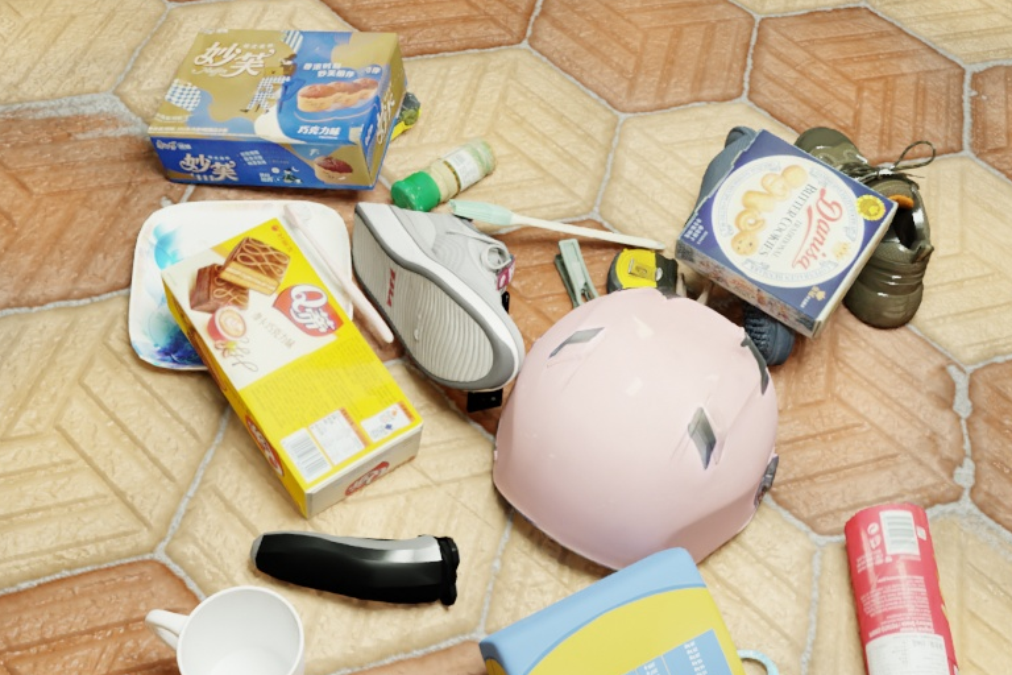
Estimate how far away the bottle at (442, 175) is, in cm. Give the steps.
Edges: (393, 204), (491, 149)
Real size across the view ≈ 10.9 cm
Size in the image = √((491 - 393)² + (204 - 149)²) = 112 px
Focal length ≈ 1210 px
Depth = focal length · real size / size in the image = 1210 · 10.9 / 112 = 117.8 cm
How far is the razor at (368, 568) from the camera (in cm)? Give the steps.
Edges: (252, 562), (458, 567)
Real size across the view ≈ 15.4 cm
Size in the image = √((458 - 252)² + (567 - 562)²) = 206 px
Depth = focal length · real size / size in the image = 1210 · 15.4 / 206 = 90.5 cm
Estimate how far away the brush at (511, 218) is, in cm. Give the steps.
Edges: (449, 202), (662, 250)
Real size across the view ≈ 20.5 cm
Size in the image = √((662 - 449)² + (250 - 202)²) = 218 px
Depth = focal length · real size / size in the image = 1210 · 20.5 / 218 = 113.8 cm
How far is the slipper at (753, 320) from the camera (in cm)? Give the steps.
Edges: (728, 133), (772, 367)
Real size across the view ≈ 22.3 cm
Size in the image = √((772 - 728)² + (367 - 133)²) = 238 px
Depth = focal length · real size / size in the image = 1210 · 22.3 / 238 = 113.4 cm
